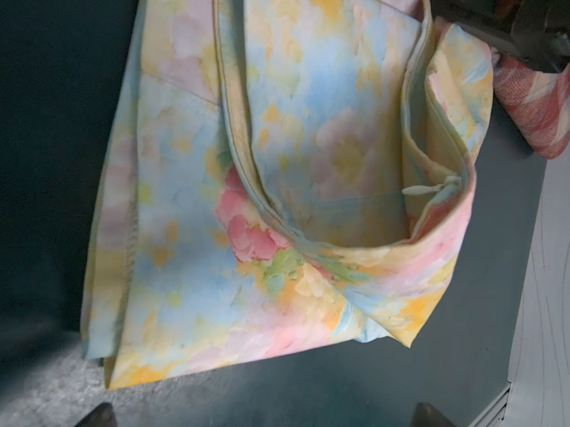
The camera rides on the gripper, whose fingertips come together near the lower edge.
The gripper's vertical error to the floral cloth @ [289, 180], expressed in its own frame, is 5.3 cm up.
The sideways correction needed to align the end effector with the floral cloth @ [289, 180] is 1.2 cm to the right.
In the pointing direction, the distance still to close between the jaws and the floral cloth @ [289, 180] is 7.9 cm.
